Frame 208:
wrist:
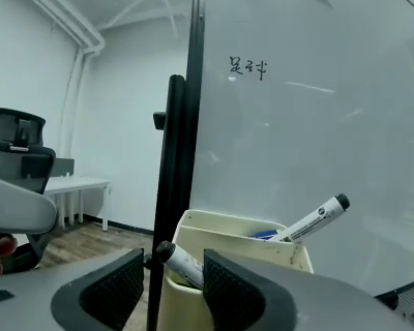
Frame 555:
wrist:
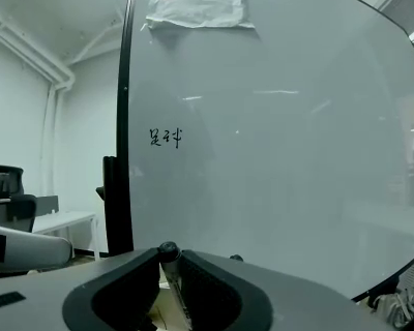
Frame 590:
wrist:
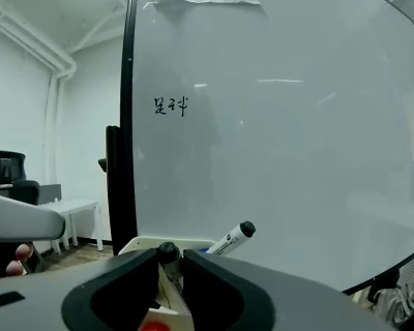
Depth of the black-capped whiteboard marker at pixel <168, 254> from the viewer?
approx. 97 mm
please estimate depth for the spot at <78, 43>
approx. 1469 mm
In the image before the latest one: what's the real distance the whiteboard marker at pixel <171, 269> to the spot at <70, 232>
approx. 2747 mm
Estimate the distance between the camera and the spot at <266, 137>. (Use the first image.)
approx. 188 mm
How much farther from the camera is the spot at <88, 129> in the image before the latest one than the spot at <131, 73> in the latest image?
1609 mm
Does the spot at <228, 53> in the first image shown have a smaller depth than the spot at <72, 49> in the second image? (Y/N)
Y
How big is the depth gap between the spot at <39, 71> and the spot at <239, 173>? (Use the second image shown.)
approx. 1010 mm
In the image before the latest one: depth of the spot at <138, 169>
approx. 211 mm
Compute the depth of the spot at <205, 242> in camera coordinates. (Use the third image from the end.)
approx. 138 mm
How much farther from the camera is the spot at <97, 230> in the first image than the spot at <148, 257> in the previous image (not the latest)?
1689 mm
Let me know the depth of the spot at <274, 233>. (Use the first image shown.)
approx. 165 mm
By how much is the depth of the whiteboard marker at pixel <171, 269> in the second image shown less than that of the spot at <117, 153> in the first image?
1781 mm
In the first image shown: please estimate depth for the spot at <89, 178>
approx. 1736 mm
